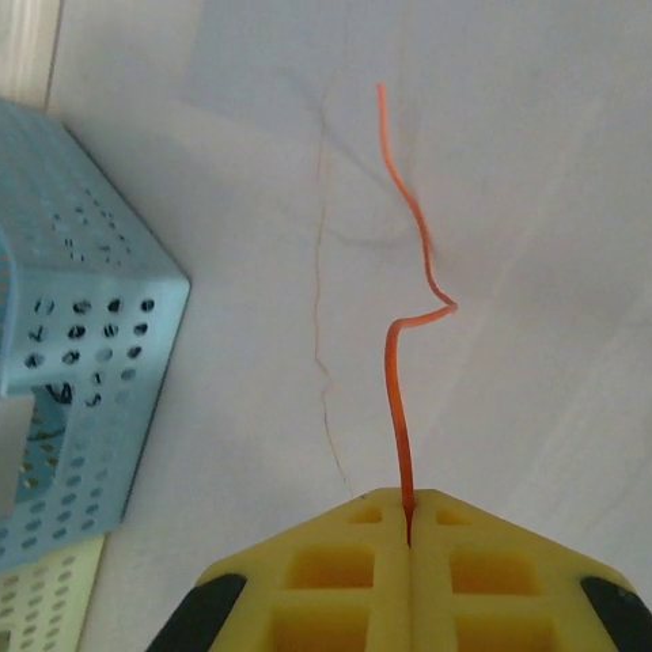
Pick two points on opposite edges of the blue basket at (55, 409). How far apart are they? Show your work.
Real span ≈ 26.1 cm
Edge pixels: (81, 148), (81, 541)
Span in pixels = 541 - 148 = 393 px
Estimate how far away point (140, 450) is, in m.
0.326
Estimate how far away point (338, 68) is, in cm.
20.9
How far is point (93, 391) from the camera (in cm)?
27.5
